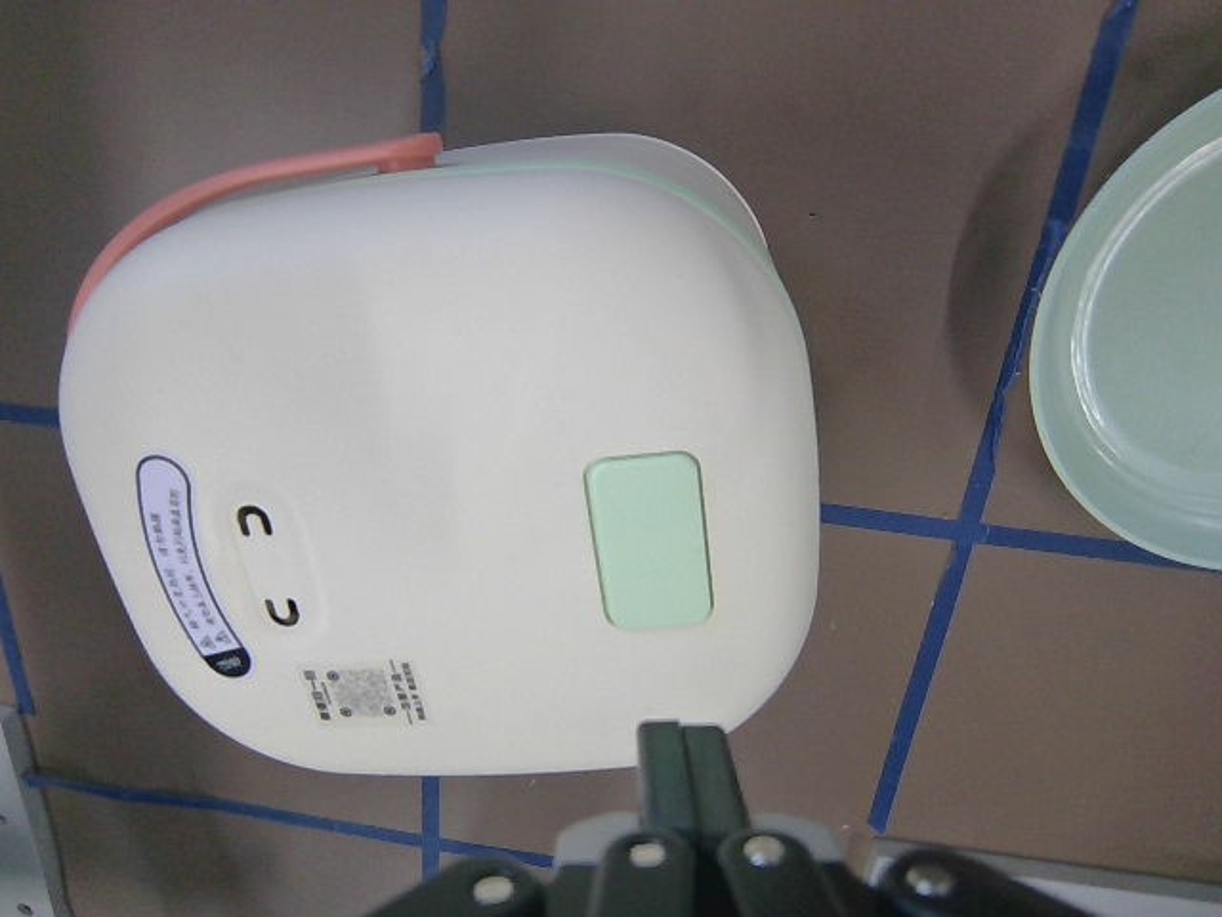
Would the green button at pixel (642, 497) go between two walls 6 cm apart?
Yes.
